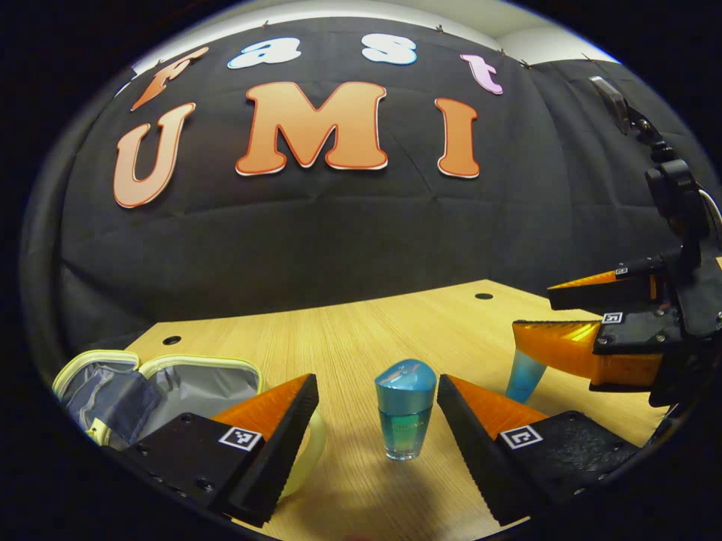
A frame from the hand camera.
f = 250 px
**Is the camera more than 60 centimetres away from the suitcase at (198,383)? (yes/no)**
no

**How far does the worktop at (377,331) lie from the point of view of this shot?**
48.1 centimetres

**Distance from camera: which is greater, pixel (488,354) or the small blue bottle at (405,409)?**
pixel (488,354)

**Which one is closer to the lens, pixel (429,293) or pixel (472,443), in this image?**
pixel (472,443)

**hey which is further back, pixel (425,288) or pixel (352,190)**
pixel (425,288)

